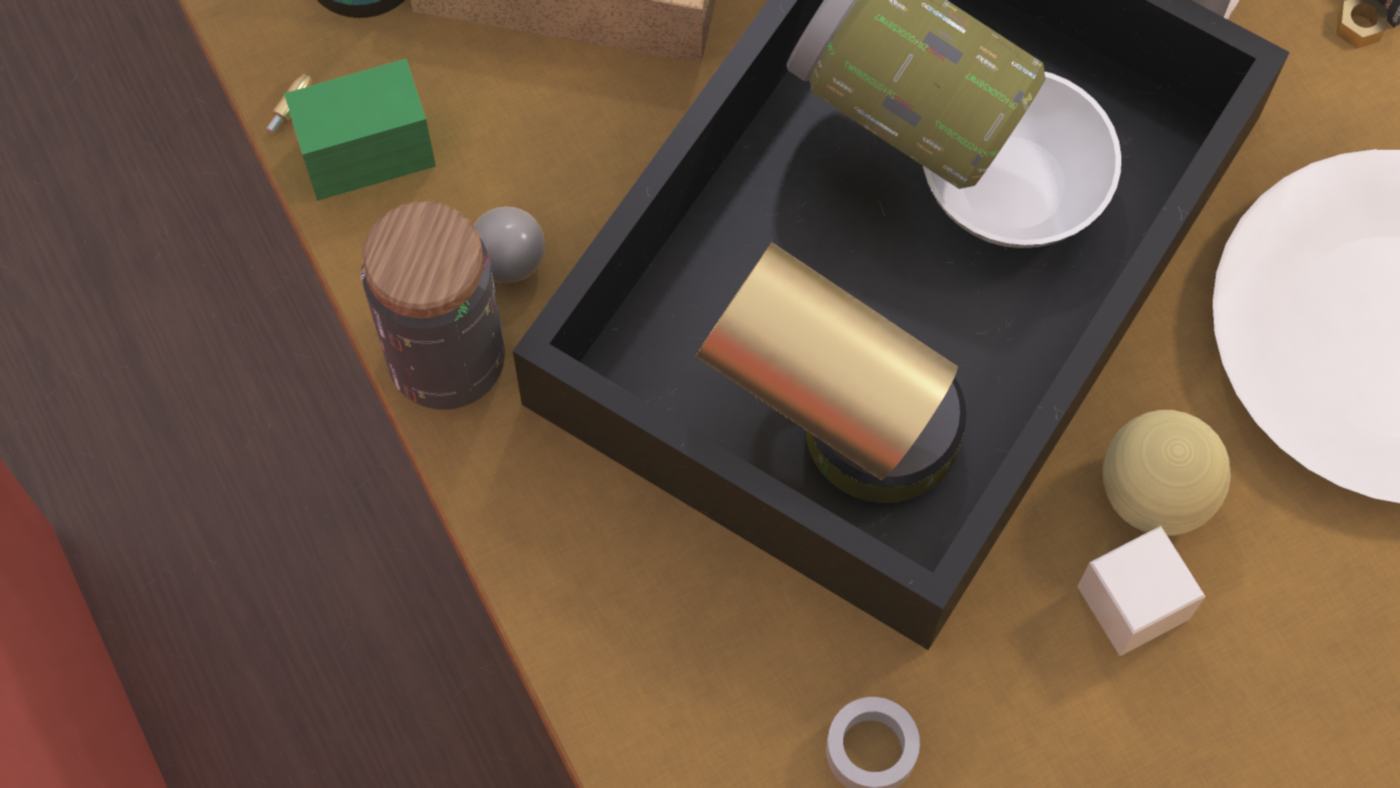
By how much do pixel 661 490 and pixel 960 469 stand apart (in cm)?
16.3

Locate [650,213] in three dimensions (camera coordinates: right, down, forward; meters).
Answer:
(-0.027, -0.098, 1.274)

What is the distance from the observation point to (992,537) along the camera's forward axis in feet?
4.026

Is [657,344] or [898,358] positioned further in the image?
[657,344]

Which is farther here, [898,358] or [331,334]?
[331,334]

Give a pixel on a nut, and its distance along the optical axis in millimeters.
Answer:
(1357,32), 1376 millimeters

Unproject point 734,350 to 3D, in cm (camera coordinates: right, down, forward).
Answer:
(1.7, -2.2, 117.6)

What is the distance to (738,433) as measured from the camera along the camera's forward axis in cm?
129.0

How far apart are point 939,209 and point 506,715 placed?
786 millimetres

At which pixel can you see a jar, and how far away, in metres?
(920, 79), 1.243 metres

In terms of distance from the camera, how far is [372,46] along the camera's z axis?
1384 millimetres

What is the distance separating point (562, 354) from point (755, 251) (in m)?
0.158

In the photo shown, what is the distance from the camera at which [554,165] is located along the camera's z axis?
4.446ft

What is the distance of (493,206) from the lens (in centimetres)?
134.5

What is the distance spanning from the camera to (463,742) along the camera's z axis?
1958 mm

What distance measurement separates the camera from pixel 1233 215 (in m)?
1.346

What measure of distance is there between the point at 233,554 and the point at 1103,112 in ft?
3.218

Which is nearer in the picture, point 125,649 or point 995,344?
point 995,344

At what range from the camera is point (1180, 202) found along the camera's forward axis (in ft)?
4.150
